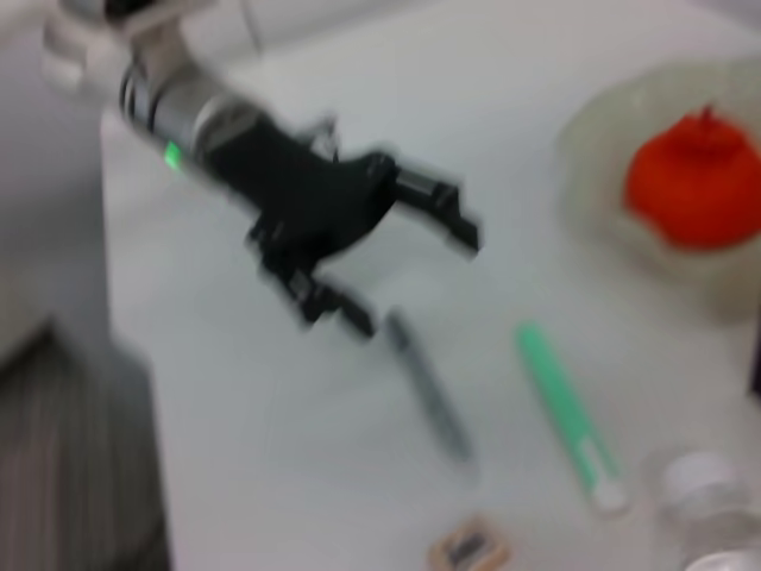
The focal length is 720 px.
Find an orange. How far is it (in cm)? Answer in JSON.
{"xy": [700, 179], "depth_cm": 43.5}
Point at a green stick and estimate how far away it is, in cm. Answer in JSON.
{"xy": [571, 416], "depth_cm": 38.6}
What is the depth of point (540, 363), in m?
0.42
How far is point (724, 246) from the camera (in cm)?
43.7
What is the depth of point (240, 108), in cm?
40.9
